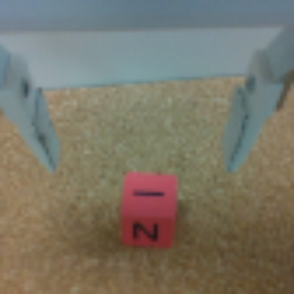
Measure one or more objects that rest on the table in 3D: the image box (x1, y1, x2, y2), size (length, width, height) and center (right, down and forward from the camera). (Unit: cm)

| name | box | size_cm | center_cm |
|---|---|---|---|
| red cube | [122, 172, 178, 248] | [3.6, 3.5, 3.7] | [0.1, 4.3, 24.7] |

